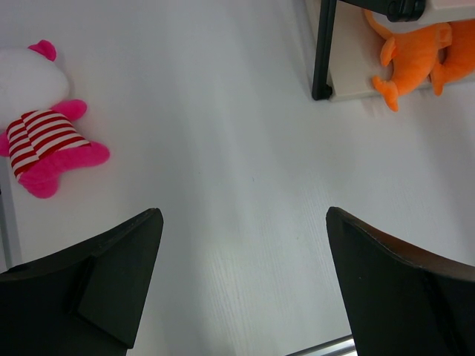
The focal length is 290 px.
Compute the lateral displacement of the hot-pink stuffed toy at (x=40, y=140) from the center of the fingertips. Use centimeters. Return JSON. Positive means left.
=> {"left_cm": 25.0}
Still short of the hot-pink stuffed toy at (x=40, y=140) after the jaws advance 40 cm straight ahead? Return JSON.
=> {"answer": false}
